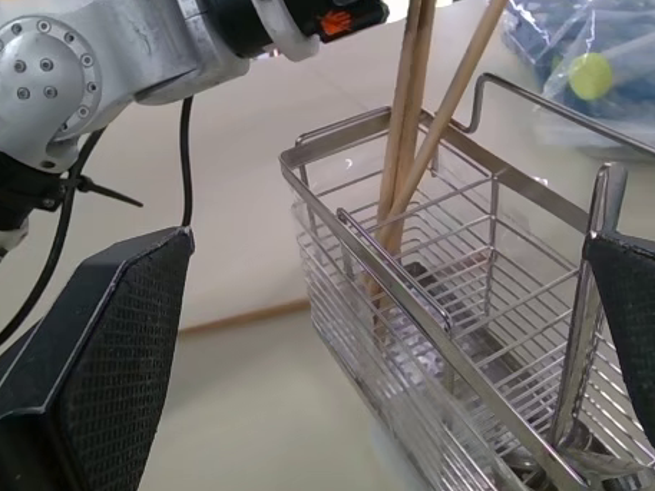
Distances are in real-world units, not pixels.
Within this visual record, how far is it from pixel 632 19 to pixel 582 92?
109 mm

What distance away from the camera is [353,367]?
12.81 inches

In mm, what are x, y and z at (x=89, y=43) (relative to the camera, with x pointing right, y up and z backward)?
(-97, 83, -222)

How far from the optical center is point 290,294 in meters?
0.398

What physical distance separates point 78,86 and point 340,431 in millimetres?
220

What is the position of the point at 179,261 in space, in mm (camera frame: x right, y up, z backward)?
(-25, -3, -95)

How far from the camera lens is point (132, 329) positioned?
2.89 inches

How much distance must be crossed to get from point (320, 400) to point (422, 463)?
0.247 ft

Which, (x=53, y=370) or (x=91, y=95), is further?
(x=91, y=95)

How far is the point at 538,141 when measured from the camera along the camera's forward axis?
54.0 cm

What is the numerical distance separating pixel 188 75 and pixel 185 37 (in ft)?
0.050

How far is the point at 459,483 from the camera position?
248 mm

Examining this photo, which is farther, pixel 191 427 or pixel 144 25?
pixel 191 427

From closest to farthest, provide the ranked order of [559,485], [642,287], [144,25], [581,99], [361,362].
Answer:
[642,287]
[559,485]
[144,25]
[361,362]
[581,99]

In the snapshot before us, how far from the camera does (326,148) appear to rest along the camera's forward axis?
26.2 cm

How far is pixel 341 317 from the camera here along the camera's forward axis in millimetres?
304

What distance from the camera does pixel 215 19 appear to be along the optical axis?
221 millimetres

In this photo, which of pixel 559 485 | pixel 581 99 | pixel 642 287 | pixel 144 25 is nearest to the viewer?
pixel 642 287

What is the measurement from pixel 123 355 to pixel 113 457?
0.039 feet

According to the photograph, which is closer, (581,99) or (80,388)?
(80,388)

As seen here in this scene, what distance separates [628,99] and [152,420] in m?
0.486

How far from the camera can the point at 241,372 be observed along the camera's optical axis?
352 millimetres

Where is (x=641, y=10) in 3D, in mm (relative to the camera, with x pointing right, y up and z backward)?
(283, 212, -507)
